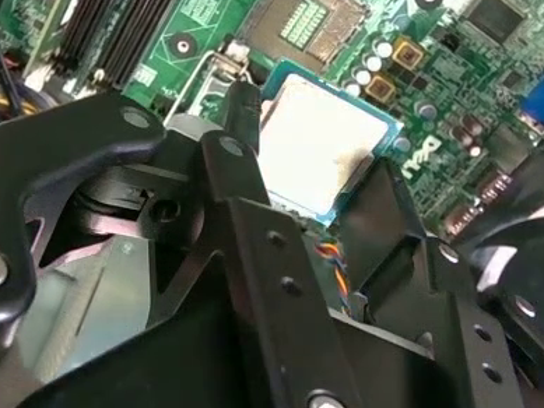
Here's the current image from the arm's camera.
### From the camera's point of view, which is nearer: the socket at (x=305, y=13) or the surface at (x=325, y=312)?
the surface at (x=325, y=312)

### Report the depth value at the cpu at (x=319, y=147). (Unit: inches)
5.9 in

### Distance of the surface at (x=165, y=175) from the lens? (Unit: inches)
4.2 in

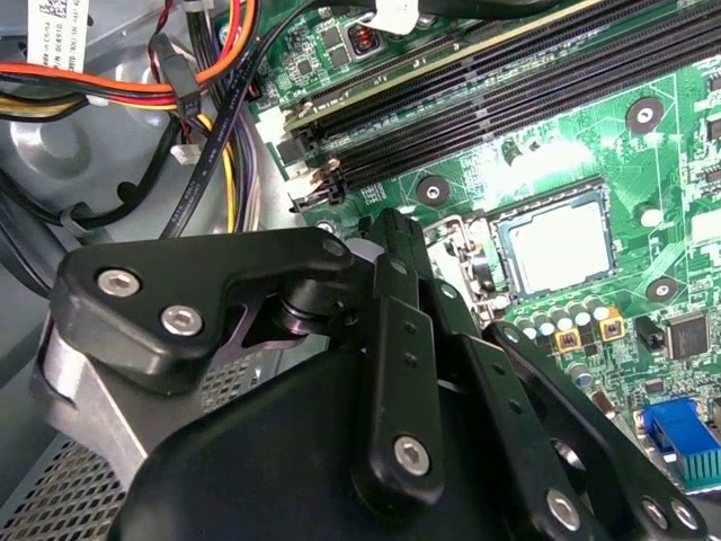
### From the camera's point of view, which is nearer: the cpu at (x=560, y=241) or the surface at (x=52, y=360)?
the surface at (x=52, y=360)

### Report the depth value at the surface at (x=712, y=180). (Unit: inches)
6.4 in

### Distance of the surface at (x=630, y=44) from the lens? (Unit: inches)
5.4 in

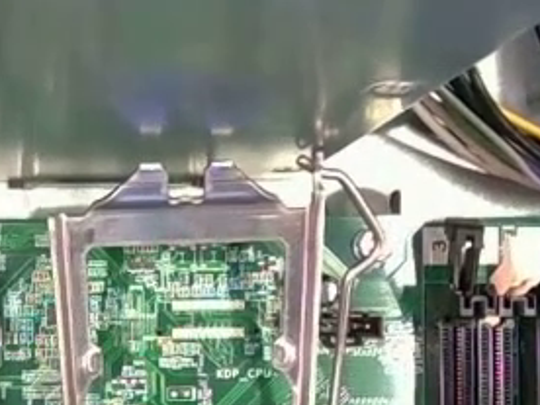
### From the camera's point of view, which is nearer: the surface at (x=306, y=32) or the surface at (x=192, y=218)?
the surface at (x=306, y=32)

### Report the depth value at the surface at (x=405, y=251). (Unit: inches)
6.6 in

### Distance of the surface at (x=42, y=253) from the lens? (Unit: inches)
6.1 in

